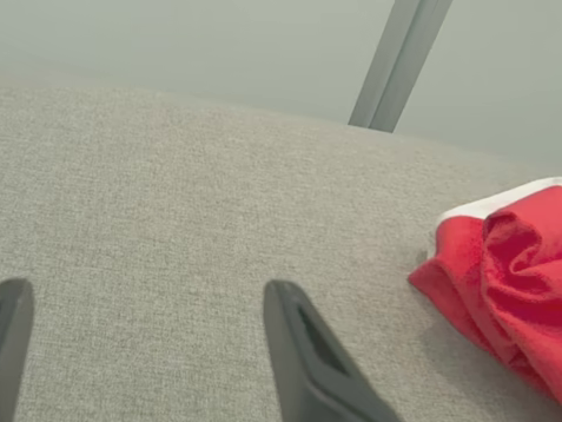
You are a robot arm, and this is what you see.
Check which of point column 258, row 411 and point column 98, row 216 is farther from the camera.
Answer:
point column 98, row 216
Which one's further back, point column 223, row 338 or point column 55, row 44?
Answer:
point column 55, row 44
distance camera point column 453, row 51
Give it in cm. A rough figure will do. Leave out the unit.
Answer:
76
